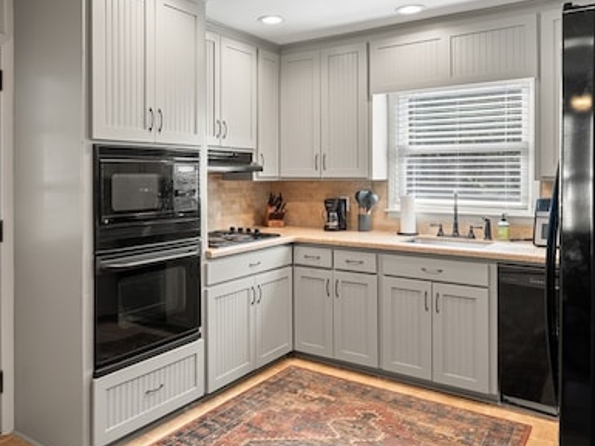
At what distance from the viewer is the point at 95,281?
2.48 m

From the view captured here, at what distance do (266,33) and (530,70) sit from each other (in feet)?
5.96

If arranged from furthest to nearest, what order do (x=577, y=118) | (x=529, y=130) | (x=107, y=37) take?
(x=529, y=130)
(x=107, y=37)
(x=577, y=118)

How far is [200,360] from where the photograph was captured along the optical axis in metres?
3.16

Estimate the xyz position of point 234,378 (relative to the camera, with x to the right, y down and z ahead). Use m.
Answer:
(-0.42, 0.99, 3.44)

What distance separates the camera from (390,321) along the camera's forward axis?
361 cm

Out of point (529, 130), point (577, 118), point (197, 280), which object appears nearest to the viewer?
point (577, 118)

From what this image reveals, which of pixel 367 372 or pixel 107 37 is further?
pixel 367 372

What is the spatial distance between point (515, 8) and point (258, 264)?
2.31 m

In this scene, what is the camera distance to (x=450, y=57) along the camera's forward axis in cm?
366

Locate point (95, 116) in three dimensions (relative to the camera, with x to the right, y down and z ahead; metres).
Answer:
(-0.96, -0.51, 2.40)

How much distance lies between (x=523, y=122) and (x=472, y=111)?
35 cm

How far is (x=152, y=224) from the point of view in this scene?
9.16 ft

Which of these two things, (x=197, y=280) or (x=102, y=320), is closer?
(x=102, y=320)

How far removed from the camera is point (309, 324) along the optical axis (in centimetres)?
393

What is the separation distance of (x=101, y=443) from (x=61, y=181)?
128 centimetres

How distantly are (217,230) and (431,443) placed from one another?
2077 mm

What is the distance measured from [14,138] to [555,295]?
255 centimetres

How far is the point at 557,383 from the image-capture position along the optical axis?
4.22ft

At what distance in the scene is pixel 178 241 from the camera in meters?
2.98

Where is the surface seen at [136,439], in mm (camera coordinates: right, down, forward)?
(-839, 1118, 2750)

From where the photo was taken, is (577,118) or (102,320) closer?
(577,118)

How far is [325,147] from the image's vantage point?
4.20m
